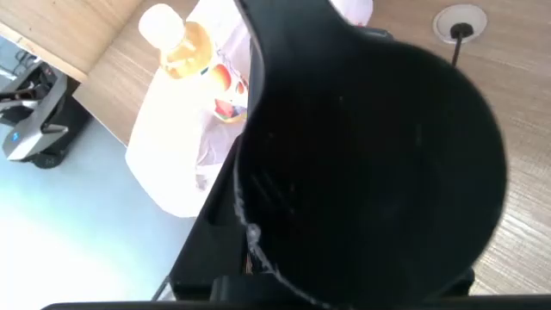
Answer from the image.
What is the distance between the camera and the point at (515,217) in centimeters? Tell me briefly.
Relative to the camera, the point at (515,217) sits at a depth of 26.8 centimetres.
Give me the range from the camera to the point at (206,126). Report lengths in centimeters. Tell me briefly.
Measured from the camera, the point at (206,126) is 42.1 centimetres away.
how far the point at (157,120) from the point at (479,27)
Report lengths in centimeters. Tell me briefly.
The straight-line distance between the point at (157,120) and the point at (479,27) is 42.1 centimetres.
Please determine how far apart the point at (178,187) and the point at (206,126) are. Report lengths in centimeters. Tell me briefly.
The distance from the point at (178,187) to the point at (206,126) is 10.5 centimetres.
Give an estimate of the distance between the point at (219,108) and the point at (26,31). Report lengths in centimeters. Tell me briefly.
The straight-line distance between the point at (219,108) and the point at (26,31) is 42.9 centimetres.
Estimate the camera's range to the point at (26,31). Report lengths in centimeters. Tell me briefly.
Seen from the camera, the point at (26,31) lies at a depth of 50.7 centimetres.
